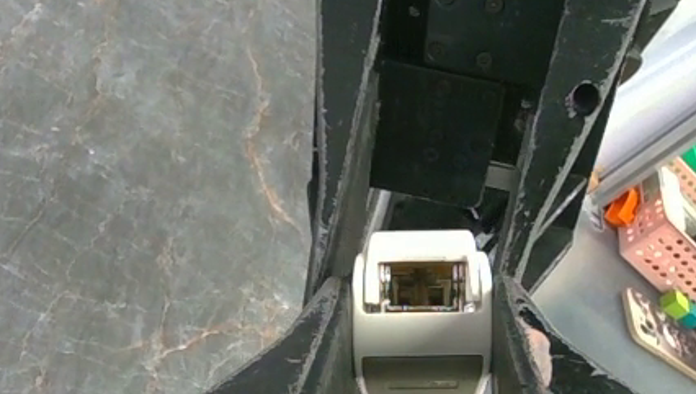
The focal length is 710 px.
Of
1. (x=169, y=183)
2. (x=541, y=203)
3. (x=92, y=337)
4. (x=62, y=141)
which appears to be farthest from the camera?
(x=169, y=183)

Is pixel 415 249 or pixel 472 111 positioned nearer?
pixel 415 249

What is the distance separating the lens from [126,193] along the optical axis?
457 millimetres

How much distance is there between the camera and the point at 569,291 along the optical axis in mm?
721

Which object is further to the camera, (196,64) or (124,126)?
(196,64)

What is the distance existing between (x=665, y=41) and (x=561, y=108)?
328mm

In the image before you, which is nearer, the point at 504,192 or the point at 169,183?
the point at 504,192

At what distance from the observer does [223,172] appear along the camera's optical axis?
1.704ft

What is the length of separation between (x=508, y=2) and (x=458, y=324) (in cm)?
11.1

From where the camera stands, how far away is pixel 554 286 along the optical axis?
0.711 metres

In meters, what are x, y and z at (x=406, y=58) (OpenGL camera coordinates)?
(0.019, 0.044, -0.223)

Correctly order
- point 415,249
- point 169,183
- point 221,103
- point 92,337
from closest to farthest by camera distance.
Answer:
point 415,249 → point 92,337 → point 169,183 → point 221,103

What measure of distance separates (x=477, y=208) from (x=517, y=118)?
33 mm

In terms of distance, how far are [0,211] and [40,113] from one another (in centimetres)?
7.9

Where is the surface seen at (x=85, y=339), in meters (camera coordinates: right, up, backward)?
(-0.136, -0.075, -0.388)

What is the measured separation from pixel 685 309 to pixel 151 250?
658 millimetres

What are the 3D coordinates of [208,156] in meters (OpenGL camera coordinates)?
(-0.098, 0.029, -0.520)

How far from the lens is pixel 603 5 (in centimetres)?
18.3

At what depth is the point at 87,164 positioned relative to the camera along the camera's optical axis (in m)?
0.454

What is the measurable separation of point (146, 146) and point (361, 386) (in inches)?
14.99

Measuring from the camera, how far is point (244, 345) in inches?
17.54

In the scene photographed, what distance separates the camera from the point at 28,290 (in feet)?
1.265

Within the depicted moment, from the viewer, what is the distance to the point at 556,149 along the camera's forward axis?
186 mm
